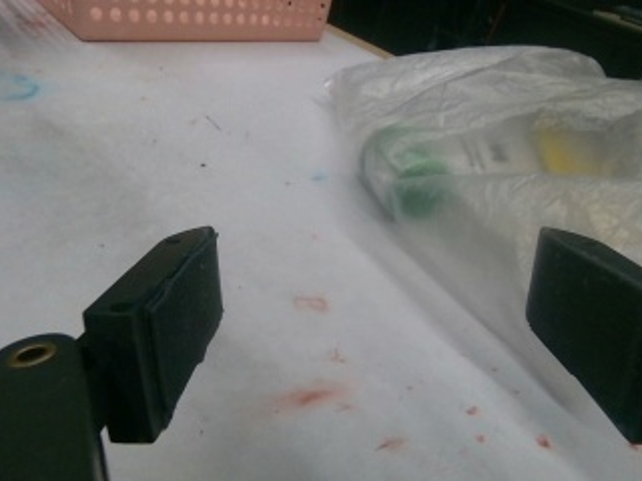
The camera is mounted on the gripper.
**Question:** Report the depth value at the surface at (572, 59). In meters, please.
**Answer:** About 0.287 m from the camera.

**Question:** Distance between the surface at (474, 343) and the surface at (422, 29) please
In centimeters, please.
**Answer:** roughly 158.9 cm

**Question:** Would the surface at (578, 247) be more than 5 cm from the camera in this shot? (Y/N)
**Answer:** Y

